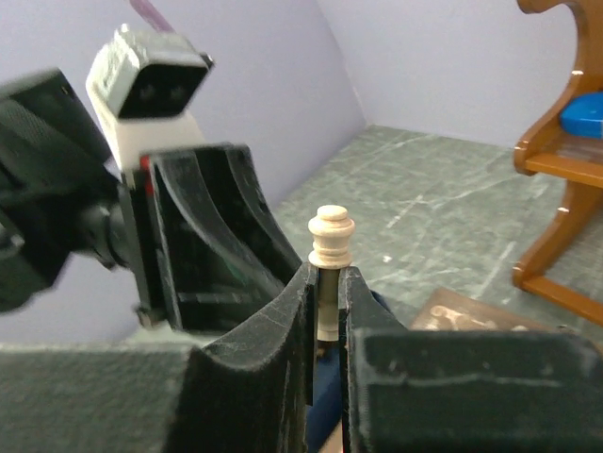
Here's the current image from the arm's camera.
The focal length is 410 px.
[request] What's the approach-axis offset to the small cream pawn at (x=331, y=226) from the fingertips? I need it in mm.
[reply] 5 millimetres
